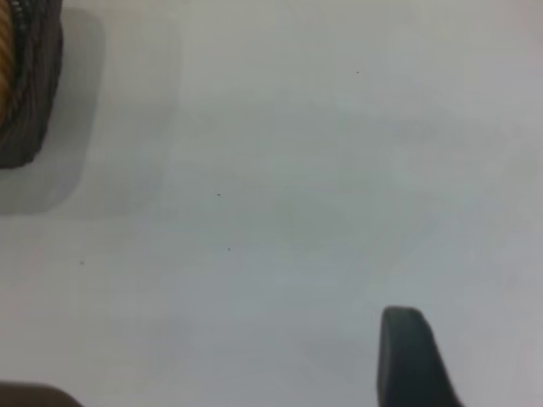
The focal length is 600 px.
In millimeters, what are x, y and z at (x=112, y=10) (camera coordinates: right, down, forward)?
(-140, -171, 532)

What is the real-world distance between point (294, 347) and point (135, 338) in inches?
4.26

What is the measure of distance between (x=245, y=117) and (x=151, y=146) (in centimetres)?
7.9

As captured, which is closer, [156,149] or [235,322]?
[235,322]

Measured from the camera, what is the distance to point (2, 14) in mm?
449

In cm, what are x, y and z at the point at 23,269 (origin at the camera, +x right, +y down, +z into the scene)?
(-17.6, 4.7, 42.8)

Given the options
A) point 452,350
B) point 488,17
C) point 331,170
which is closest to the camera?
point 452,350

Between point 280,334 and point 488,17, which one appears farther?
point 488,17

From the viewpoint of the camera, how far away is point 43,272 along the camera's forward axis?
42.7 centimetres

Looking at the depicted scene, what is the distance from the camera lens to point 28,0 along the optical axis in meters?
0.475

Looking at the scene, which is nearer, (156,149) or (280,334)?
(280,334)

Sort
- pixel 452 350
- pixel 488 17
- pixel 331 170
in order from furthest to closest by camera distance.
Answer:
pixel 488 17, pixel 331 170, pixel 452 350

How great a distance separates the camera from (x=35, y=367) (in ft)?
1.313

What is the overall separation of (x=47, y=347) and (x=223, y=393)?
4.81 inches

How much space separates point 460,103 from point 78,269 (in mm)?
329

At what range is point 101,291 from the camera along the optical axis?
0.423 m

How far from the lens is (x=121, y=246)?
43.7 cm

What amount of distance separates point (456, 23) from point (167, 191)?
11.76 inches

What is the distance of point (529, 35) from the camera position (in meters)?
0.533

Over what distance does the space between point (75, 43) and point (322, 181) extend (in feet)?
0.802

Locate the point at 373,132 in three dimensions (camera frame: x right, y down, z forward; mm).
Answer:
(83, -58, 486)

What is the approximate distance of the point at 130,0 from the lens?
0.537 metres

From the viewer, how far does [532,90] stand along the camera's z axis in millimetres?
508
